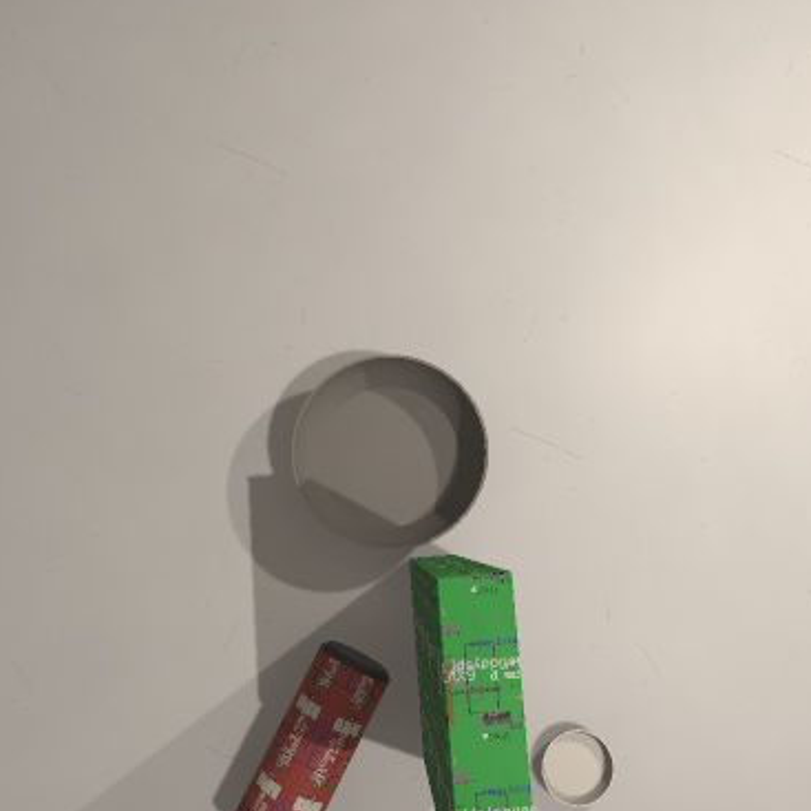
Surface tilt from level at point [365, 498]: 0 deg
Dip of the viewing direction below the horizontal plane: 80 deg
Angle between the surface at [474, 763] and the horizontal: 0 deg
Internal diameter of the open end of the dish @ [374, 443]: 13.1 centimetres
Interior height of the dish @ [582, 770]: 1.0 centimetres
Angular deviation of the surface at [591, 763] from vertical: 89 deg
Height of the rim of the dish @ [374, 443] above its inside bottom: 3.7 centimetres
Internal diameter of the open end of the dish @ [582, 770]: 4.9 centimetres
